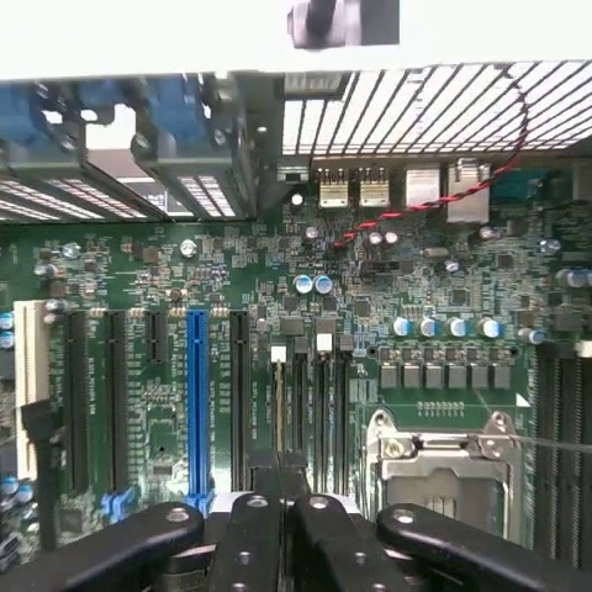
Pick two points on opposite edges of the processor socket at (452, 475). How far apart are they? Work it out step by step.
True size ≈ 7.3 cm
Opposite edges: (365, 474), (520, 477)
Size in pixels = √((520 - 365)² + (477 - 474)²) = 155 px
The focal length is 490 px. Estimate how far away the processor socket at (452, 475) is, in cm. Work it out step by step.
Distance = focal length · true size / size in pixels = 490 · 7.3 / 155 = 23.1 cm
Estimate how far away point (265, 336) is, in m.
0.236
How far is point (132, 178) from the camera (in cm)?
15.6
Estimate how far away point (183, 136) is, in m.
0.123
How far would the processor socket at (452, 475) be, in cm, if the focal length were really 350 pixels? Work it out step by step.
Distance = focal length · true size / size in pixels = 350 · 7.3 / 155 = 16.5 cm
